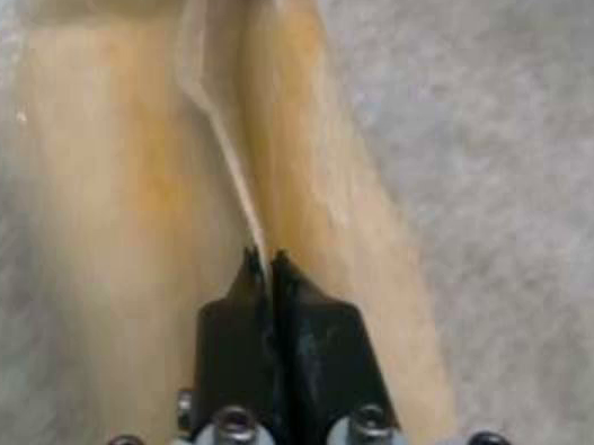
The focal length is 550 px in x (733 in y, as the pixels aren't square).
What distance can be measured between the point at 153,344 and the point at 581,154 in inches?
9.00

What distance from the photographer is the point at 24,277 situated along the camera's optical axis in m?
0.157

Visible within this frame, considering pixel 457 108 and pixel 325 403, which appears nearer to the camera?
pixel 325 403

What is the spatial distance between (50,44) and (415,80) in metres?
0.161

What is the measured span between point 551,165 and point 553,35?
74 mm

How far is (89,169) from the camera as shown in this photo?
0.159 m

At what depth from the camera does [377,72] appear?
10.19 inches

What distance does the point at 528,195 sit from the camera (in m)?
0.260

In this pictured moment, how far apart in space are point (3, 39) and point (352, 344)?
15.6 centimetres

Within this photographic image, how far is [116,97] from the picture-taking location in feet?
0.550

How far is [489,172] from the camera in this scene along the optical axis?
0.257 metres

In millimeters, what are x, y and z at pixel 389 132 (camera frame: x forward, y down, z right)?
(244, -28, 38)

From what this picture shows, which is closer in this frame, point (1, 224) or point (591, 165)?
point (1, 224)

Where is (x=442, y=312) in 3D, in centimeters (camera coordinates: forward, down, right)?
(21.3, 2.6, 5.3)

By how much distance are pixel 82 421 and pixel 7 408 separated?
2.1 cm

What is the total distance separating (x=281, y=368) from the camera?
0.348 ft

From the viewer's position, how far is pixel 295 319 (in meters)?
0.114

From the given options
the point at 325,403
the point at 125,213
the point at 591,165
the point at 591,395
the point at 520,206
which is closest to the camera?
the point at 325,403

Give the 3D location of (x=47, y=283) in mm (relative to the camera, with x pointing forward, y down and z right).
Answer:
(159, 14, -76)

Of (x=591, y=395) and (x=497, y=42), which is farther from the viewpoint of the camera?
(x=497, y=42)

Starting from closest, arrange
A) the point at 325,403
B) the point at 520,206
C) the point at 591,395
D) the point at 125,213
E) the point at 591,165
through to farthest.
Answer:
the point at 325,403, the point at 125,213, the point at 591,395, the point at 520,206, the point at 591,165

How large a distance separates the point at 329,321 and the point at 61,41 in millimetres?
120

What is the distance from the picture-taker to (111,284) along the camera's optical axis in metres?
0.150
